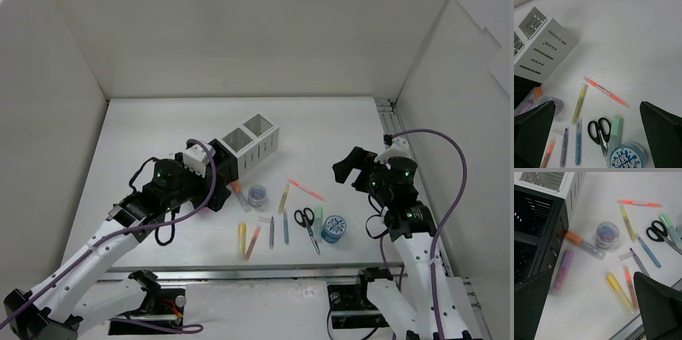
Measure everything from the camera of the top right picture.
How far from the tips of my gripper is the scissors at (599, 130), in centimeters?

23.9

